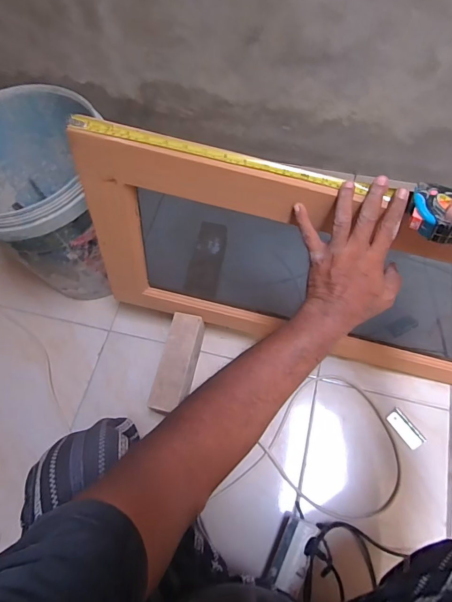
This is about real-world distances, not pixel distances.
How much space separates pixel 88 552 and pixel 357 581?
658mm

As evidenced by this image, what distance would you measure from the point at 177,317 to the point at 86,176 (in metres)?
0.352

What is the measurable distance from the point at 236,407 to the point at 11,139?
76.4 cm

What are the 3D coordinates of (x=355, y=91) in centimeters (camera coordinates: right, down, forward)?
(26.0, -41.9, 74.5)

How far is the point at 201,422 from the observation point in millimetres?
364

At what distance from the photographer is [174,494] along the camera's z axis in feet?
1.060

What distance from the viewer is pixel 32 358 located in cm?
90.1

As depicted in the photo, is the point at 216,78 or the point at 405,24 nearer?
the point at 405,24

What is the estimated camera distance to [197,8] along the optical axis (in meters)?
0.666

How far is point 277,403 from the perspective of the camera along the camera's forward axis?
39.6cm

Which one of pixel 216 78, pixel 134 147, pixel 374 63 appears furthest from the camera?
pixel 216 78

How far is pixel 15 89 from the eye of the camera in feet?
2.316

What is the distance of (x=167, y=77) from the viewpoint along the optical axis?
0.800 meters

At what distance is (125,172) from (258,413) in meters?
0.357

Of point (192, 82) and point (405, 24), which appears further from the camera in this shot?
point (192, 82)

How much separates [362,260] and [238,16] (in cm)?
52.7

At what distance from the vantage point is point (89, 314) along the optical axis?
931mm

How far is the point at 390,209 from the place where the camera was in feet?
1.487

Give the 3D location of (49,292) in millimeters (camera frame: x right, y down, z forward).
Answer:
(-446, -22, 956)

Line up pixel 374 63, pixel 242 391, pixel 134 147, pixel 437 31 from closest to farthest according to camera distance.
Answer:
pixel 242 391 → pixel 134 147 → pixel 437 31 → pixel 374 63

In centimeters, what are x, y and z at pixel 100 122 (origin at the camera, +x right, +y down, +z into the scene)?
(-15.8, -22.4, 47.4)
